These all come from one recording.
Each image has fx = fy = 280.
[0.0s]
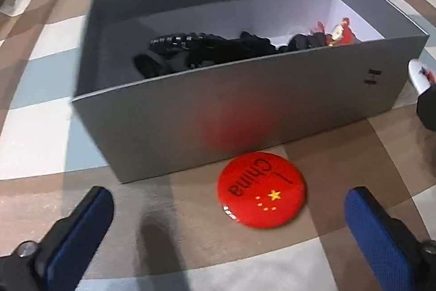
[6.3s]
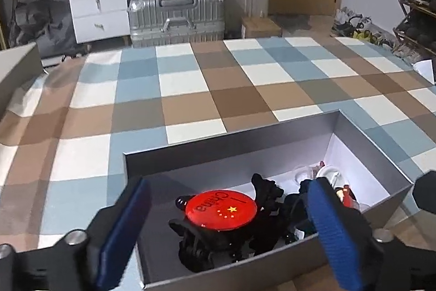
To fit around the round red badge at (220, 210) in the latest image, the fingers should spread 1.7 inches.
